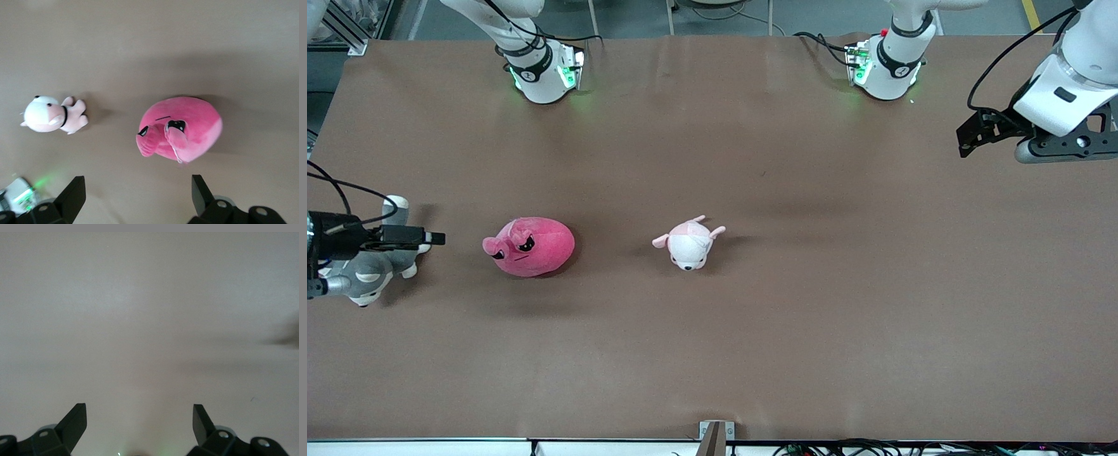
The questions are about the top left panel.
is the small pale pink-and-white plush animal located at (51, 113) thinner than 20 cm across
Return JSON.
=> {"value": true}
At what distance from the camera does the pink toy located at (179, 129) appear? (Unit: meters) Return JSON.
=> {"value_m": 0.31}
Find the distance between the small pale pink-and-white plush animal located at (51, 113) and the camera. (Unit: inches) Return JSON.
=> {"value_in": 21}
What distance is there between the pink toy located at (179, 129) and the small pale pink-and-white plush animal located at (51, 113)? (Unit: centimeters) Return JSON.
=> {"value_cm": 40}
